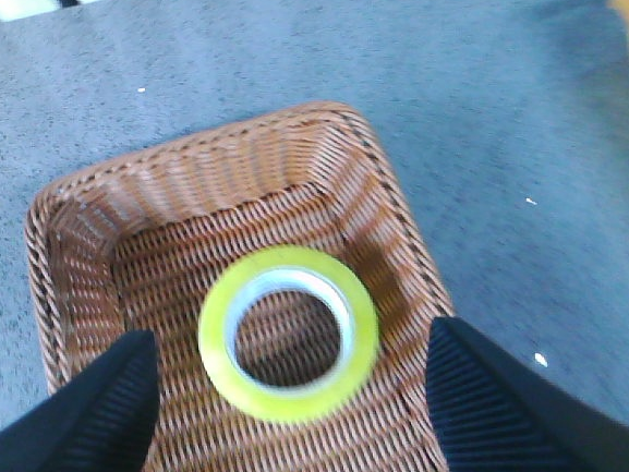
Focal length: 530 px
Question: How far would I have to move to get from the basket at (197,147) to the tape at (289,333) in a straight line in centimetres?
Answer: 15.0

Question: How far would I have to move to get from the surface at (397,439) to the surface at (41,182) in a straight line in centimetres?
Answer: 34.2

Question: How far would I have to move to get from the surface at (100,80) to the surface at (326,283) in a straight line in centimetres?
Answer: 29.3

